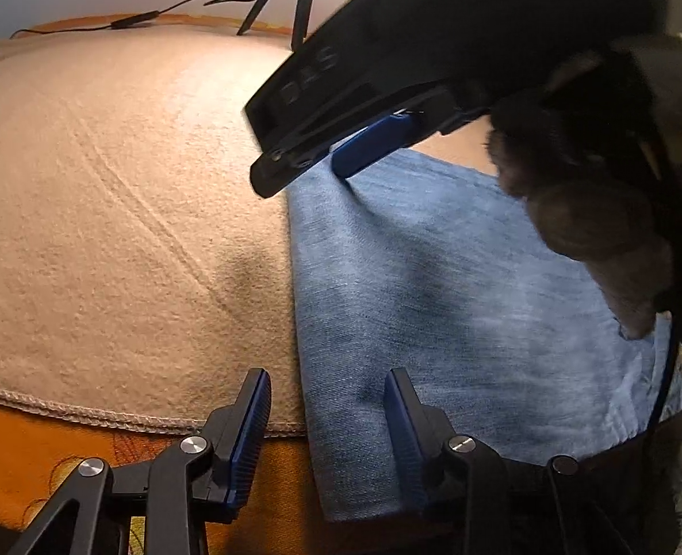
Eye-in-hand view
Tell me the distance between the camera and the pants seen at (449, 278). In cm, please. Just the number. 18.7
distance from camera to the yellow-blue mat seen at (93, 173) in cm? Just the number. Yellow-blue mat not visible.
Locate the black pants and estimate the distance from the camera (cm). Not found.
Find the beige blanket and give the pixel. (76, 203)
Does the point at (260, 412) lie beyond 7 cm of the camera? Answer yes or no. Yes.
